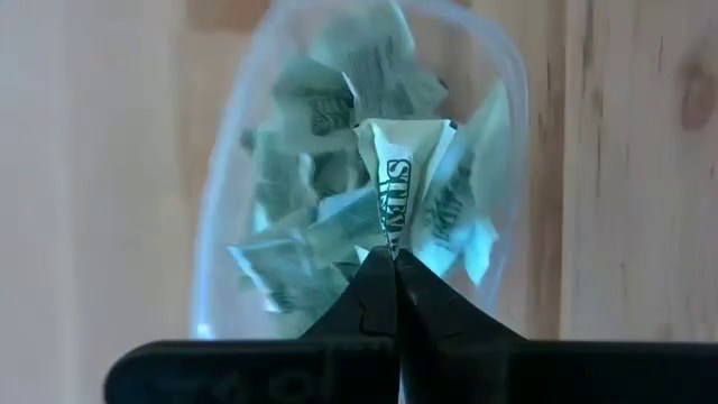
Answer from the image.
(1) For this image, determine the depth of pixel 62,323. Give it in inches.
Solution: roughly 6.3 in
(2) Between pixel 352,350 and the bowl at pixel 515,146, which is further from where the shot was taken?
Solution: the bowl at pixel 515,146
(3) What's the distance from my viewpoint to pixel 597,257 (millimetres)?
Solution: roughly 172 mm
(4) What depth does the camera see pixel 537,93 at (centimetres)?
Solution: roughly 16.8 cm
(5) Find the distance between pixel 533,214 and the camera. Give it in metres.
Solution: roughly 0.170 m
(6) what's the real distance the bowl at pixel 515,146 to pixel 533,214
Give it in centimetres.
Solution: roughly 3.3 cm
